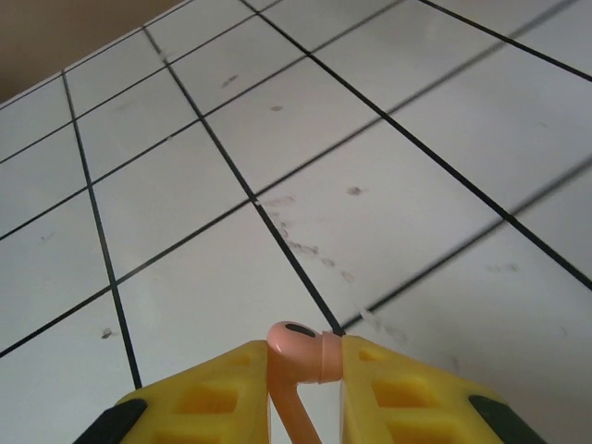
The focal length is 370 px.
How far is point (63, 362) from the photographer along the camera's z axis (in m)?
0.202

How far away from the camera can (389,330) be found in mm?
165

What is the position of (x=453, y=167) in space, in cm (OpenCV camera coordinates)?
(8.8, -3.2, 20.2)

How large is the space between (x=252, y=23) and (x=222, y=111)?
0.119 metres

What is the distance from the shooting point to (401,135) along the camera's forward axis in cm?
22.3

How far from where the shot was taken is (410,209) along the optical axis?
195 millimetres

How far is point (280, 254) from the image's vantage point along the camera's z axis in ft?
0.661

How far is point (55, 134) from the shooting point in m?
0.331

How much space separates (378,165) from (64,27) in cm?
43.6

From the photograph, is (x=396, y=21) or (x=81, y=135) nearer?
(x=396, y=21)

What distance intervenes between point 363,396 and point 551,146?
0.193 metres

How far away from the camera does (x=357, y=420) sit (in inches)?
2.29

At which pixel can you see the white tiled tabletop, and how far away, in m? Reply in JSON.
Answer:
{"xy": [184, 203], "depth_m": 0.242}

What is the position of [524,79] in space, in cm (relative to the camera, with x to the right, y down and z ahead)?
(14.0, -9.0, 22.1)

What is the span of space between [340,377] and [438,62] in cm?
23.9

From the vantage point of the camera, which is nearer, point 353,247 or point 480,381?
point 480,381

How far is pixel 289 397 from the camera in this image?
8.6cm

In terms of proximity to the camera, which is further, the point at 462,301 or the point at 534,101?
the point at 534,101
